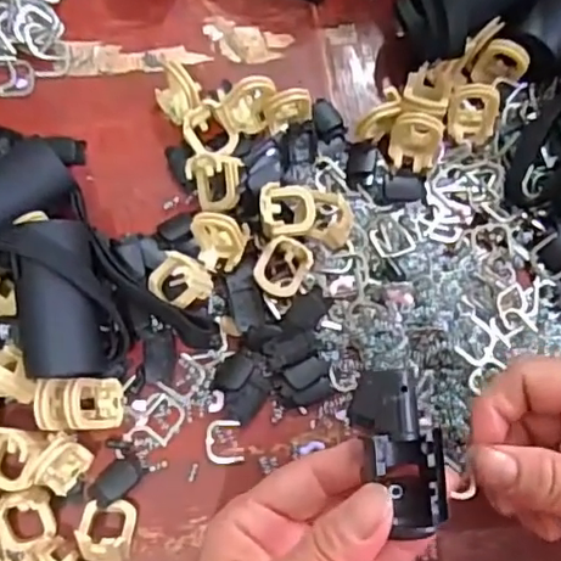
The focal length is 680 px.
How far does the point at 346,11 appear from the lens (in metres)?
0.361

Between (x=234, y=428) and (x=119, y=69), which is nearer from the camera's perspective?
(x=234, y=428)

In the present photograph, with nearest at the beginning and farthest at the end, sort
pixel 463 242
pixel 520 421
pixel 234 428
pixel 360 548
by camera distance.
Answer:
pixel 360 548, pixel 520 421, pixel 234 428, pixel 463 242

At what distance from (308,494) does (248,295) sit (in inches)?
4.03

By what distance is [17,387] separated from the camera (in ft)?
0.916

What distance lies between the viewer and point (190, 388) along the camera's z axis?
0.968ft

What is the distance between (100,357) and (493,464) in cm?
16.1

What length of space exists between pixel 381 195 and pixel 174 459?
0.497ft

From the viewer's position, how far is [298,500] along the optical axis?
0.749 feet

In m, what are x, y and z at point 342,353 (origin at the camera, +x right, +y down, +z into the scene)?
(0.028, 0.033, 0.304)

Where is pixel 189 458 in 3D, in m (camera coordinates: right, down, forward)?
(-0.039, 0.077, 0.287)

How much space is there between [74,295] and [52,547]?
0.102 meters

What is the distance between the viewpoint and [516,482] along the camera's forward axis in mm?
222

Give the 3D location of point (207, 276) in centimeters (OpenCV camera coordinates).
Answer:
(-3.2, -0.1, 30.6)

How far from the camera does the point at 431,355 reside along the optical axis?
0.966 ft

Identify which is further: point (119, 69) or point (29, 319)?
point (119, 69)

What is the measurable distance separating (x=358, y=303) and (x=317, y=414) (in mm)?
53

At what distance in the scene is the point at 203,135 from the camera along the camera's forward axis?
0.331 meters

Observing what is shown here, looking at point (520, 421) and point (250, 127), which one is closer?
point (520, 421)

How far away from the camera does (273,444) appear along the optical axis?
0.955 ft

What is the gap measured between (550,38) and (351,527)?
24.9cm

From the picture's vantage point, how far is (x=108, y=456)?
0.937 feet

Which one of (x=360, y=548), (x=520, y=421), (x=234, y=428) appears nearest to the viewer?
(x=360, y=548)
